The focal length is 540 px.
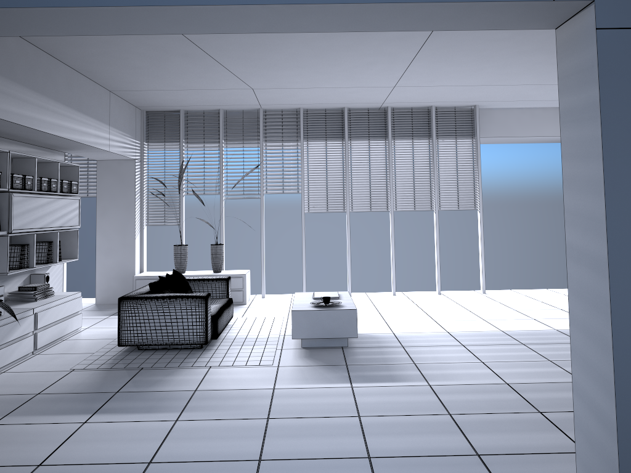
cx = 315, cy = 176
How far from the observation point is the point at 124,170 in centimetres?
847

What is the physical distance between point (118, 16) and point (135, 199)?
21.2ft

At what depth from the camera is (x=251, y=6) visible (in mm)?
2270

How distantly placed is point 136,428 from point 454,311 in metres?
4.82

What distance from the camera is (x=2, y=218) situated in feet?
17.9

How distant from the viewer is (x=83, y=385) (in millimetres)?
4350

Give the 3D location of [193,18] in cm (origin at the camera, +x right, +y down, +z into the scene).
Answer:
(-54, -70, 239)

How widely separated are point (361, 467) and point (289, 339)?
299 cm

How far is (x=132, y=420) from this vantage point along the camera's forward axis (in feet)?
11.8

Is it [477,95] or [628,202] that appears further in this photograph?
[477,95]

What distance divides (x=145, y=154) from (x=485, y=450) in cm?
715

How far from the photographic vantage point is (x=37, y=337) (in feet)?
17.8

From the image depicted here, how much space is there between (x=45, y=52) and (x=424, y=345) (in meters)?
4.89

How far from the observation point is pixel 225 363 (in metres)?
4.93

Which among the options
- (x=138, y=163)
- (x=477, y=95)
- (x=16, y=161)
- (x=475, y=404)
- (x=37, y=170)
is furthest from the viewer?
(x=138, y=163)

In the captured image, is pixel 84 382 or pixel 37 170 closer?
pixel 84 382

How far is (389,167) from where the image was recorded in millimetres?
8792

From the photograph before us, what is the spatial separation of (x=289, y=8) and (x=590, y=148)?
4.64 ft

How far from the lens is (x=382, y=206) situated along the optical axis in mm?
8863

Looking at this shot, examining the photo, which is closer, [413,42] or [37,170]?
[413,42]

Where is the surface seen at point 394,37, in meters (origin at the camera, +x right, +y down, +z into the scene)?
(0.77, -1.36, 5.35)

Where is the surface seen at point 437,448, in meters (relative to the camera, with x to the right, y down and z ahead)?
(0.70, 1.55, 3.09)

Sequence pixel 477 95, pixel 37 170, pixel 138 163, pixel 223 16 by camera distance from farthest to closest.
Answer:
pixel 138 163
pixel 477 95
pixel 37 170
pixel 223 16
